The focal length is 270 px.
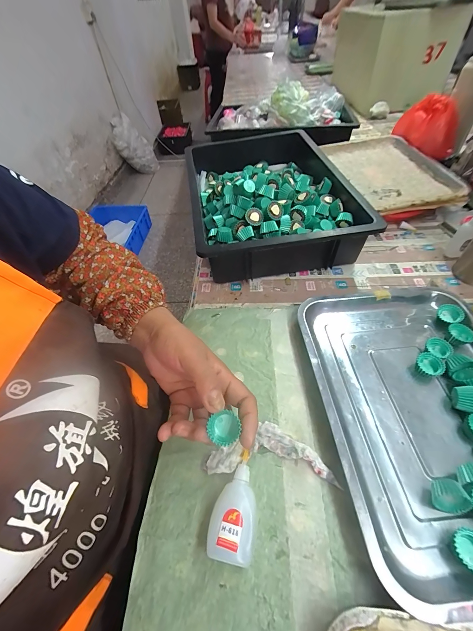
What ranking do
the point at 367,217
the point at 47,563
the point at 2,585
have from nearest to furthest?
the point at 2,585 → the point at 47,563 → the point at 367,217

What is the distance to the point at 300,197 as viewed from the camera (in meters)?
0.51

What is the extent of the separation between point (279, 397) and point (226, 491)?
12.7 centimetres

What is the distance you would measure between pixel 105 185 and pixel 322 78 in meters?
1.88

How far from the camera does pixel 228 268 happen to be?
1.501 ft

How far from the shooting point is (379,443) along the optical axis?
12.13 inches

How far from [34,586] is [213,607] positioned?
15.3cm

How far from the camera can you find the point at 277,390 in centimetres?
35.8

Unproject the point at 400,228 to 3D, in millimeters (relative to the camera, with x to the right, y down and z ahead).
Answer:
(352, -187, 570)

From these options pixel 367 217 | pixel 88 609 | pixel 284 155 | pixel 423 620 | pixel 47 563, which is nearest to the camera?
pixel 423 620

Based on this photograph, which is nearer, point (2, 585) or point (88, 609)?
point (2, 585)

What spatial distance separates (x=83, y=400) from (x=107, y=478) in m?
0.09

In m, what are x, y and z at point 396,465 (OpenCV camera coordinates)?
(0.177, 0.166, 0.295)

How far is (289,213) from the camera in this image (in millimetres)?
479

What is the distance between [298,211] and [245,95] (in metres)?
1.57

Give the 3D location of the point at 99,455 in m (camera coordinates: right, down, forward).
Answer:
(-0.124, 0.127, 0.240)

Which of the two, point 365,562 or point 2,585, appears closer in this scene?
point 2,585

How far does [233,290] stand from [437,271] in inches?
14.73

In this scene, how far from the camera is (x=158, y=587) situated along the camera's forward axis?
0.793 feet

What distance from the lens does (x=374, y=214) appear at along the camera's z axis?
1.464ft

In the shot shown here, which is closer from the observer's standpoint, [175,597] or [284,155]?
[175,597]

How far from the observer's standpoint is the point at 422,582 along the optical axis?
0.23 m

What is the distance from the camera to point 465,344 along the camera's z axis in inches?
14.80
